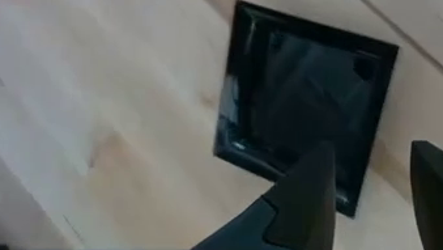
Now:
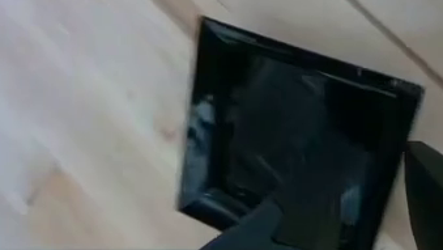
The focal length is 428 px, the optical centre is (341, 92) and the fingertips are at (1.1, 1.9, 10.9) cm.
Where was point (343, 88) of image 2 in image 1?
[341, 53]
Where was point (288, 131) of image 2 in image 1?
[300, 91]
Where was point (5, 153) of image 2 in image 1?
[74, 125]
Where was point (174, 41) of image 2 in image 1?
[213, 25]
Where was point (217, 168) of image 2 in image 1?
[244, 125]
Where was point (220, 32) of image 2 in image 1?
[251, 12]
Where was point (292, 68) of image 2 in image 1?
[303, 39]
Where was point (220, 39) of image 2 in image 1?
[251, 18]
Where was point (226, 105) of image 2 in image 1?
[253, 72]
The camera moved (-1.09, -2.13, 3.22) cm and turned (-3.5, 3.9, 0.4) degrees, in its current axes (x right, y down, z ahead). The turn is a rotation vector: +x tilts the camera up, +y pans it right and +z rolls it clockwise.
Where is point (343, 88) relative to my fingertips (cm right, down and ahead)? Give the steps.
Match in image 1: (341, 53)
Lens distortion: small
Without the rotation = (341, 53) rotated by (3.5, -3.9, -0.4) degrees = (311, 26)
Disparity in y = 26 - 88 = -62 px
Pixels from centre = 26 - 92 = -66 px
Depth = (focal length × move down - pixels from centre × move ahead) / disparity = (428 × (-2.13) - (-66) × 3.22) / (-62) = (-911.64 - (-212.52)) / (-62) = -699.12 / (-62) = 11.3 cm
Right of the camera = (x - centre x) × depth / focal length = (343 - 341) × 11.3 / 428 = 0.1 cm
Down from the camera = (y - centre y) × depth / focal length = (88 - 92) × 11.3 / 428 = -0.1 cm
Offset = (right, down, depth) - fingertips = (0.1, -0.1, 11.3) - (1.1, 1.9, 10.9) = (-1.0, -2.0, 0.4) cm
Would the fingertips close on that exact spot? maybe
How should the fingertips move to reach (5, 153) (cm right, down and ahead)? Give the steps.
Match in image 1: (74, 125)
Lens distortion: small
Without the rotation = (74, 125) rotated by (3.5, -3.9, -0.4) degrees = (33, 102)
Disparity in y = 102 - 153 = -51 px
Pixels from centre = 102 - 92 = 10 px
Depth = (focal length × move down - pixels from centre × move ahead) / disparity = (428 × (-2.13) - 10 × 3.22) / (-51) = (-911.64 - 32.2) / (-51) = -943.84 / (-51) = 18.5 cm
Right of the camera ≈ -14.7 cm
Down from the camera ≈ 2.7 cm
Offset = (right, down, depth) - fingertips = (-14.7, 2.7, 18.5) - (1.1, 1.9, 10.9) = (-15.8, 0.8, 7.6) cm
Would the fingertips close on that exact spot? no
